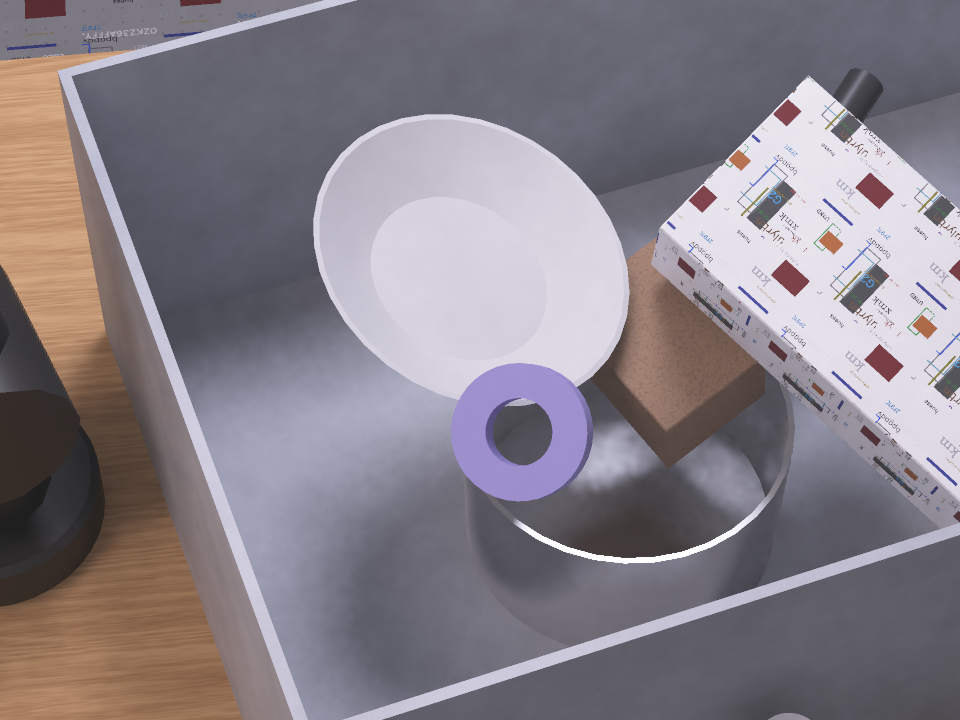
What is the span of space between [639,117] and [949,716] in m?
0.40

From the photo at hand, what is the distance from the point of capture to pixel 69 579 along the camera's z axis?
1474 mm

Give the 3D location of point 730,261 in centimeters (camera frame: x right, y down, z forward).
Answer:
(11.9, -4.7, 132.4)

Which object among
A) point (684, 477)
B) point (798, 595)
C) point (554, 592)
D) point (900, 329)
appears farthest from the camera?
point (684, 477)

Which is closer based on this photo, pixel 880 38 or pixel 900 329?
pixel 900 329

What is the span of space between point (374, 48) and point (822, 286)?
0.28 meters

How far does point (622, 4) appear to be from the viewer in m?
1.49

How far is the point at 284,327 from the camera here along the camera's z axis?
1.57 metres

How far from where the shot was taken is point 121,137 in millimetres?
1436

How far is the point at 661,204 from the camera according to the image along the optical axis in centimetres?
161.7

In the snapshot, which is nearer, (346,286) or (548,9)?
(346,286)

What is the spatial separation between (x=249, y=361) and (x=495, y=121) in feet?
0.63

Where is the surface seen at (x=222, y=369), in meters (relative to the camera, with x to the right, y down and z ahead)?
(-0.143, 0.005, 1.549)

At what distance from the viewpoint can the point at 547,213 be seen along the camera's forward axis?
1419 millimetres

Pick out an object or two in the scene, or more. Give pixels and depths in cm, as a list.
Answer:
- plate [469,254]: 140.0 cm

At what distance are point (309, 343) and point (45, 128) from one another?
0.748 ft

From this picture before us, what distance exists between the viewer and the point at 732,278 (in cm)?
132.3

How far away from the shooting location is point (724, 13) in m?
1.53
